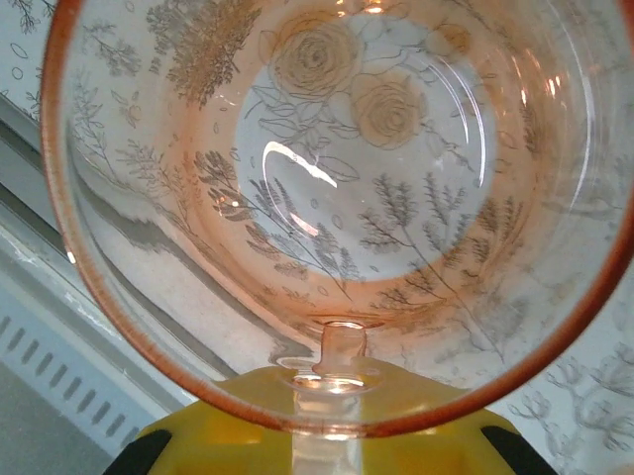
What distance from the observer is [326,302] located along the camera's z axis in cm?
19.1

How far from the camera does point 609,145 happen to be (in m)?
0.16

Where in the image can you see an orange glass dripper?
[327,148]

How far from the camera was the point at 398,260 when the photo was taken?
18.6 cm

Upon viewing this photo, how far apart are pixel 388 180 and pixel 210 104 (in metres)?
0.09

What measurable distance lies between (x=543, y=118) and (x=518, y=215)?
4.4cm

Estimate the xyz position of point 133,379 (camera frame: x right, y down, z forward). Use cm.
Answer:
(-10.5, 8.0, 21.6)

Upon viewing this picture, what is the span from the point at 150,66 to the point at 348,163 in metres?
0.11

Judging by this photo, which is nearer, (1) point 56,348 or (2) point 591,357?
(2) point 591,357

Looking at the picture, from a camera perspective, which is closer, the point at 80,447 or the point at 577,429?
the point at 577,429

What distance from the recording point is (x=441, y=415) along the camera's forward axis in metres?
0.07

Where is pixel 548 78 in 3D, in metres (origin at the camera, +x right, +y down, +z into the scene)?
(0.099, -0.069, 0.166)

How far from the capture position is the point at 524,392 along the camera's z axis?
185 mm

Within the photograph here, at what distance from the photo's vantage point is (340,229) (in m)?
0.19

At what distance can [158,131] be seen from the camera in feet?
0.63

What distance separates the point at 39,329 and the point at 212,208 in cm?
13.1

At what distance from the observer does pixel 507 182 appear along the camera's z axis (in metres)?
0.17

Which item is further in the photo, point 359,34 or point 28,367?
point 28,367
